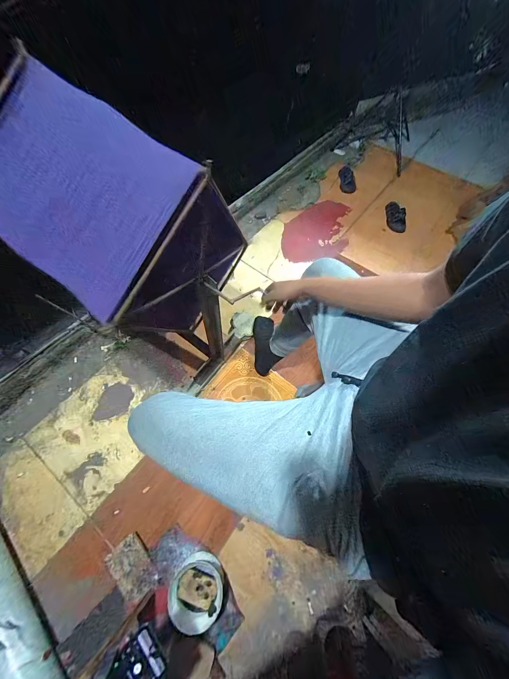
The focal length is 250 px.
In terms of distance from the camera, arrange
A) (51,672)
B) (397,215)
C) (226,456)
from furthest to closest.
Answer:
(397,215) → (51,672) → (226,456)

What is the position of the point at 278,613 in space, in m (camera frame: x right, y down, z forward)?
(0.070, 0.804, 0.722)

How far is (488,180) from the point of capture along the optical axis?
1452 mm

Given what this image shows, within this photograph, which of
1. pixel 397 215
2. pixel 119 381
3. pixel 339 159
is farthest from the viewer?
pixel 339 159

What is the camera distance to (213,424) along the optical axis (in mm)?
424

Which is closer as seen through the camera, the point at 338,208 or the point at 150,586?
the point at 150,586

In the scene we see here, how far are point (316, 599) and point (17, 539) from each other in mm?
928

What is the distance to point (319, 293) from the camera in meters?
0.569

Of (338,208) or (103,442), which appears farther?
(338,208)

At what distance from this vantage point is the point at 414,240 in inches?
60.06

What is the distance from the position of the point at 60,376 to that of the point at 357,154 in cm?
231.5

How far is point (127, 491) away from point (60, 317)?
2.276ft

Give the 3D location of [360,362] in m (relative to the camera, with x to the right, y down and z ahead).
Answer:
(0.203, 0.045, 0.472)

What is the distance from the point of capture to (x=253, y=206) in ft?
4.757

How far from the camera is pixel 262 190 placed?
148.0 centimetres

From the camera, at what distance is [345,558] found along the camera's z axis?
0.347 meters

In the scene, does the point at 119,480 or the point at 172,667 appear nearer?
the point at 172,667

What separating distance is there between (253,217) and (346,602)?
169.3 centimetres

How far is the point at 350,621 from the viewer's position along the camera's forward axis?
0.703 m

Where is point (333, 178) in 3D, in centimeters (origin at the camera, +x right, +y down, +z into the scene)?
(52.5, -107.6, 164.0)

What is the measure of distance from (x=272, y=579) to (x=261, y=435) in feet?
2.210

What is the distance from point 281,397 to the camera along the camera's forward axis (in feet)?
3.312

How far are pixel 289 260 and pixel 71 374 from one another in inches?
46.71
